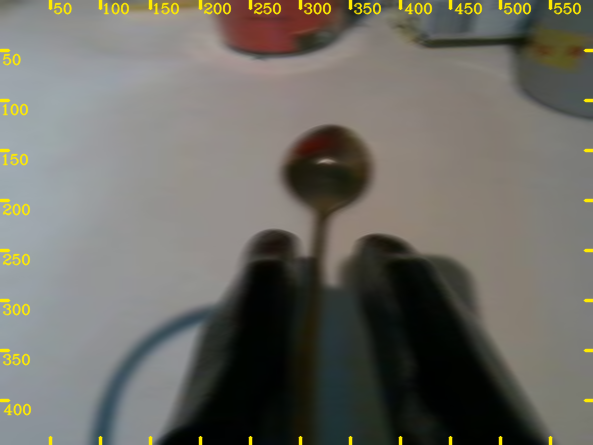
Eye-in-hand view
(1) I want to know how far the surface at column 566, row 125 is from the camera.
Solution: 20.2 cm
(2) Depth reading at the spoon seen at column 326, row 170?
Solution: 18.1 cm
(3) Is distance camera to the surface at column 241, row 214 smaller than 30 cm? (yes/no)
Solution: yes
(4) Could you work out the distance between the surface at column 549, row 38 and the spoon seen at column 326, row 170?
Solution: 14.0 cm
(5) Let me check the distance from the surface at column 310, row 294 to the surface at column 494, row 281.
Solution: 6.8 cm
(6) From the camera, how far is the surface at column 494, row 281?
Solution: 13.7 cm
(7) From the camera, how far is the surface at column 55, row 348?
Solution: 12.9 cm
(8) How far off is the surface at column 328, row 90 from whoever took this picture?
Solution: 24.2 cm
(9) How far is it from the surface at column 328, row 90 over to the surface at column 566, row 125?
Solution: 13.5 cm
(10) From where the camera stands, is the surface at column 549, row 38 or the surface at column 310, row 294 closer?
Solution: the surface at column 310, row 294
